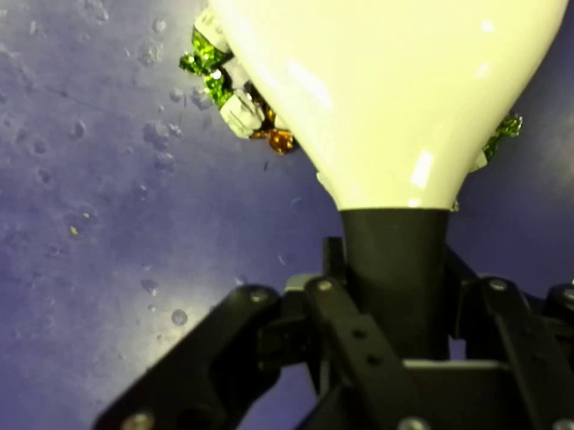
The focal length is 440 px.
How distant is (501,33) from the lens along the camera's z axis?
0.127 m

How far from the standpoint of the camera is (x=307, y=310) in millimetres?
118

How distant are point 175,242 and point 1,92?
13.6 cm

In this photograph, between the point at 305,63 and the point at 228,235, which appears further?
the point at 228,235

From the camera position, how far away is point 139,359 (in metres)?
0.305

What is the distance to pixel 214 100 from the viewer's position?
240mm

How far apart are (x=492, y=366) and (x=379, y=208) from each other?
0.193 feet

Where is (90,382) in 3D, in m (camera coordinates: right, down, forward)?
(-0.140, 0.120, 0.318)

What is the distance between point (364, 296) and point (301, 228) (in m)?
0.123

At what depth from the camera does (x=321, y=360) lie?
10.5 cm

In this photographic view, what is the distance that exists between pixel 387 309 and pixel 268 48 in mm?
91

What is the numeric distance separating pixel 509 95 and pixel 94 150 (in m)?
0.228

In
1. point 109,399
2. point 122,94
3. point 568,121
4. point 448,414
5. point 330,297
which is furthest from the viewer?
point 109,399

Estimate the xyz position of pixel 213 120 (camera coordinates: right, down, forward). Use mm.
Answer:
(-41, -53, 249)

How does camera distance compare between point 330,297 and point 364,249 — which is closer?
point 330,297

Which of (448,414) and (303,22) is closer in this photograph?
(448,414)

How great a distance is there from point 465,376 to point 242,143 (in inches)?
7.34

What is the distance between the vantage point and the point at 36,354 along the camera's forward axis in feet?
1.051

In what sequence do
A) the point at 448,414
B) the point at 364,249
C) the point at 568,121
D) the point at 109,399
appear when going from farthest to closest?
the point at 109,399 → the point at 568,121 → the point at 364,249 → the point at 448,414

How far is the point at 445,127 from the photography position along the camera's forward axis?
13.3cm

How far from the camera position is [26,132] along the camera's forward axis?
0.273 metres

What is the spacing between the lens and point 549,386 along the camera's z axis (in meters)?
0.077

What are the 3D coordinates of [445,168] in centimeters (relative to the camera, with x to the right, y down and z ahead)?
(5.0, -1.5, 13.7)
